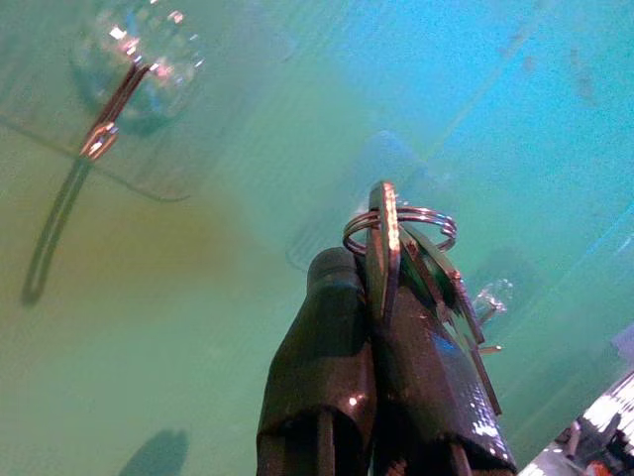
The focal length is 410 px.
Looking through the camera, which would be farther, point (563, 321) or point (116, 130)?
point (563, 321)

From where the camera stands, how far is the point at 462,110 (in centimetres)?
12.4

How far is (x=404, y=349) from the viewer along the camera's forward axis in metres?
0.063

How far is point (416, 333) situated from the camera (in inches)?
2.58

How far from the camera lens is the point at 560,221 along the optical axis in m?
0.171

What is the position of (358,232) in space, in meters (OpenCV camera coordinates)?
(0.011, -0.001, 0.123)

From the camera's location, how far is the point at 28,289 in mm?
98

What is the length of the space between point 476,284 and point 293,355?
12.6 centimetres

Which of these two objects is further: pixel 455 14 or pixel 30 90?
pixel 455 14

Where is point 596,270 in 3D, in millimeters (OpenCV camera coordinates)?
(141, 17, 205)

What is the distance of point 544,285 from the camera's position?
191mm

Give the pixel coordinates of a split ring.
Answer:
(401, 224)

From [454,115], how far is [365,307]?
7.8cm

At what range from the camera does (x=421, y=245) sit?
0.091m

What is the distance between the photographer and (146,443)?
138mm

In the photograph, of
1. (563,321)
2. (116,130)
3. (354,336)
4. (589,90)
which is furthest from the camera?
(563,321)
